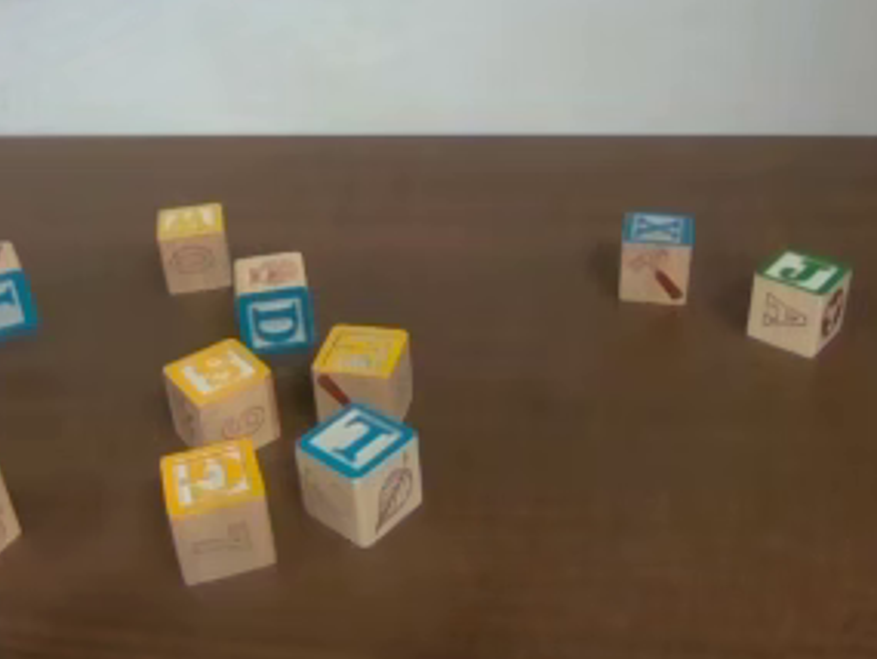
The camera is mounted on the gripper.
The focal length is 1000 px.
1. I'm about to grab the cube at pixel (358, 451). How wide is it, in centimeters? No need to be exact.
roughly 4 cm
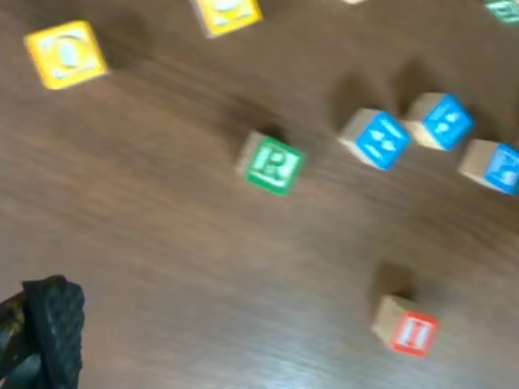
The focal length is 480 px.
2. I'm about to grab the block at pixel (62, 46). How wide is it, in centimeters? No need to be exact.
roughly 3 cm
